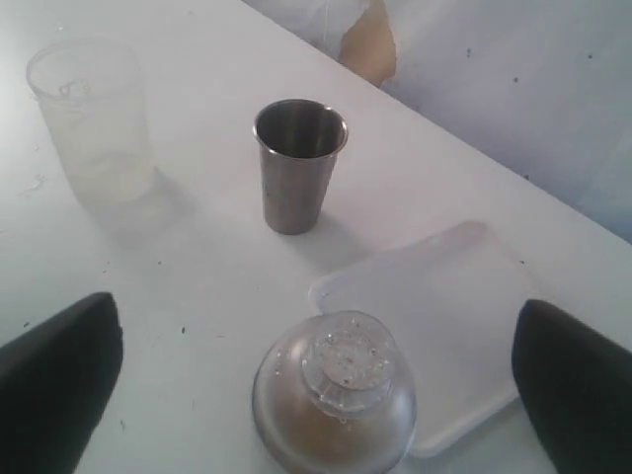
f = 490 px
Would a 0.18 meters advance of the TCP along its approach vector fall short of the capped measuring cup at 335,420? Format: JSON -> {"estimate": false}
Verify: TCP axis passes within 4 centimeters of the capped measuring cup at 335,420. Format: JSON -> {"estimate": false}
